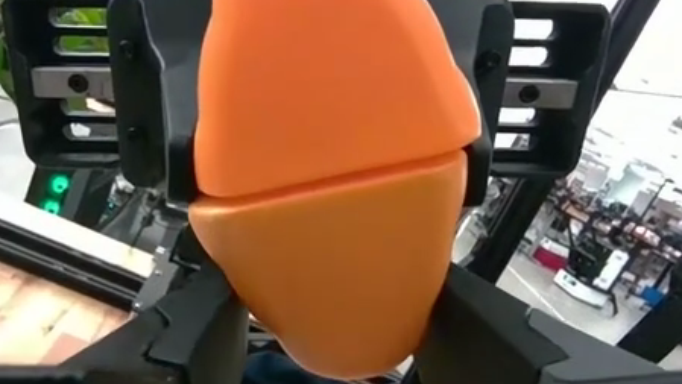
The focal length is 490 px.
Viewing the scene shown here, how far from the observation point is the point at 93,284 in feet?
2.14

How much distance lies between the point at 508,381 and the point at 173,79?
7.9 centimetres

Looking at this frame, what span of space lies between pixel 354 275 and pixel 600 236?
494.7cm

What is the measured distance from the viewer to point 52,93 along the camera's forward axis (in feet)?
0.46

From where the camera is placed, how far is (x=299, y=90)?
0.07 m

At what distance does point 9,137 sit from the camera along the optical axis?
3089 mm

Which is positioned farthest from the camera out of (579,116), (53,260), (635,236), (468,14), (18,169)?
(635,236)

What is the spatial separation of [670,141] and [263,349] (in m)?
4.35

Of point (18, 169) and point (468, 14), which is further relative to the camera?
point (18, 169)

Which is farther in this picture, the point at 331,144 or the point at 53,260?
the point at 53,260

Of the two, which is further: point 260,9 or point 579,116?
point 579,116

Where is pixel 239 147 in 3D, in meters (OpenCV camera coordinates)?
(-0.015, -0.006, 0.071)

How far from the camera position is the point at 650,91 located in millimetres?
4024

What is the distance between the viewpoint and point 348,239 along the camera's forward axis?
7.6cm

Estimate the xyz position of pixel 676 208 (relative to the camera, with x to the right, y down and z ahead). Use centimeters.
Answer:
(264.6, 13.1, 418.0)

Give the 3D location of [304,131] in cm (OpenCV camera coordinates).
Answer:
(-0.5, -0.9, 7.1)

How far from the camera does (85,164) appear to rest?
15.4 cm

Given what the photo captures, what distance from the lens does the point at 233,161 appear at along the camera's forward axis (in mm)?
72

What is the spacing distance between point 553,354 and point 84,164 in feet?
0.48

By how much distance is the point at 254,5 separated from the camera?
6.5 centimetres

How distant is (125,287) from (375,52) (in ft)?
2.33

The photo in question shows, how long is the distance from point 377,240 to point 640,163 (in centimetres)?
476.3

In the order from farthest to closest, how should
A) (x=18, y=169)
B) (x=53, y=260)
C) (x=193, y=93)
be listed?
(x=18, y=169), (x=53, y=260), (x=193, y=93)
